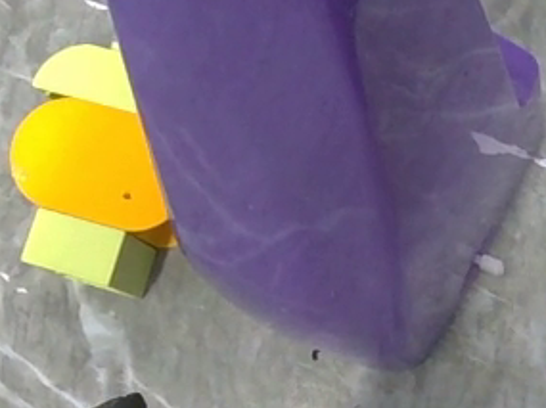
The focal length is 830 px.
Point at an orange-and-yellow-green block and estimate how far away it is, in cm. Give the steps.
Position in the image: (81, 156)
Edge pixels: (73, 46), (102, 287)
Apparent size = sqrt((102 - 73)**2 + (287 - 46)**2) = 243 px
Actual size ~ 8.3 cm
Depth = focal length * actual size / apparent size = 830 * 8.3 / 243 = 28.3 cm
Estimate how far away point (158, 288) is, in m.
0.30
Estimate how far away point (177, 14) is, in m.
0.12
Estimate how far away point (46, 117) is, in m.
0.28
